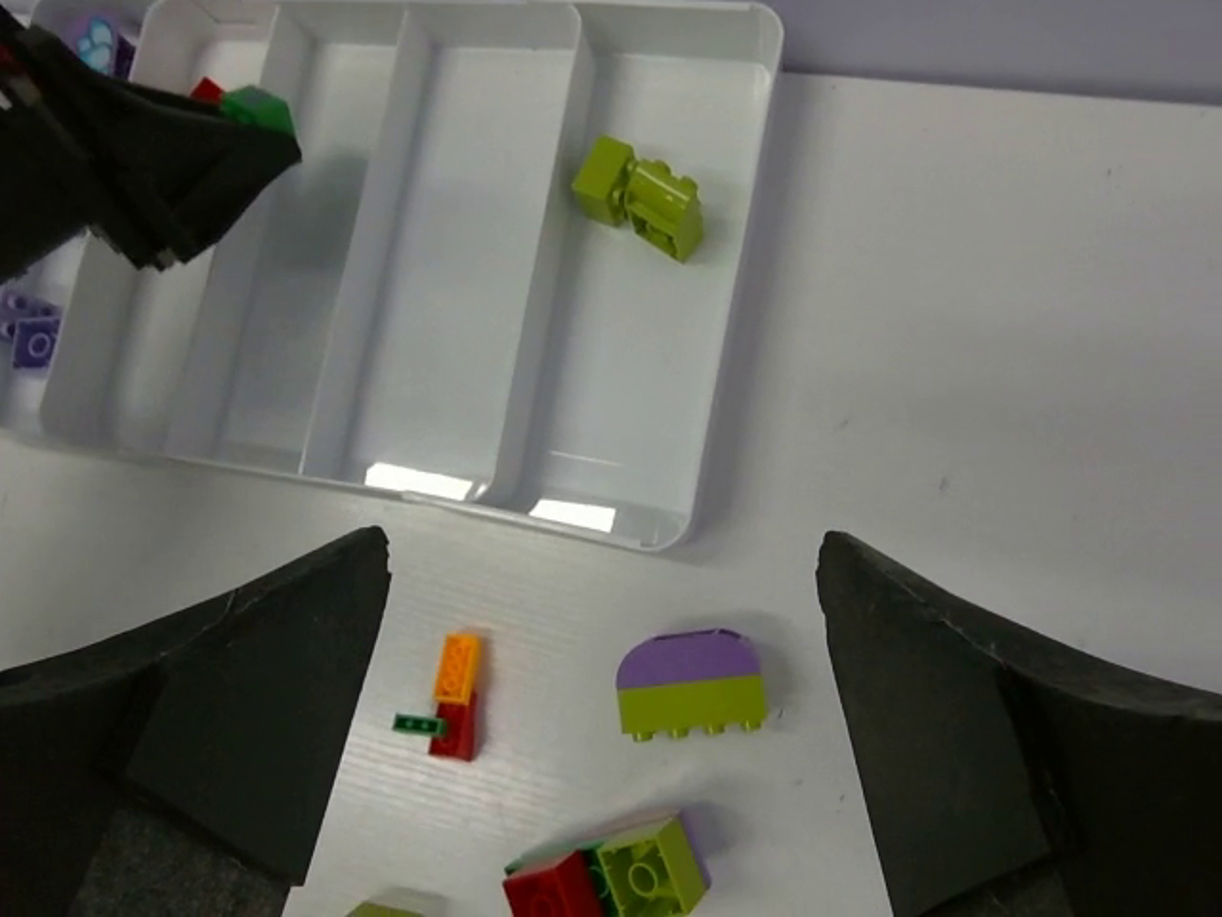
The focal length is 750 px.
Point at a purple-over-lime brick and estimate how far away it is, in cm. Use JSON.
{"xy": [701, 654], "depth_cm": 32.8}
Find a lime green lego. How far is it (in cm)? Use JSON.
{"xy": [711, 705], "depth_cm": 32.4}
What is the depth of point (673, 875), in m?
0.293
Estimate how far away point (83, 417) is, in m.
0.422
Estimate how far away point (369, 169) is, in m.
0.398
